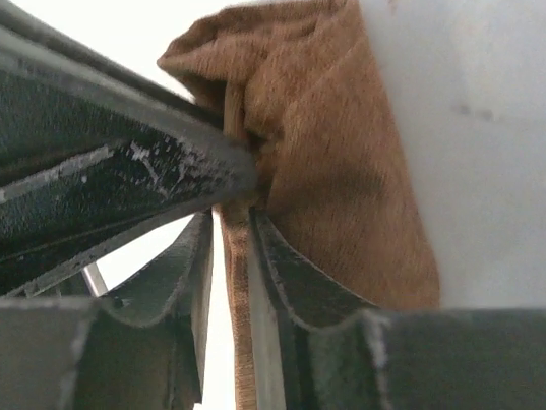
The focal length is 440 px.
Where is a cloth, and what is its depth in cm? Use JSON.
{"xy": [339, 147], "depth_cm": 11.2}
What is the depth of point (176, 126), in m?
0.10
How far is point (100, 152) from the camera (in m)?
0.10
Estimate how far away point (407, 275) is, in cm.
11.4
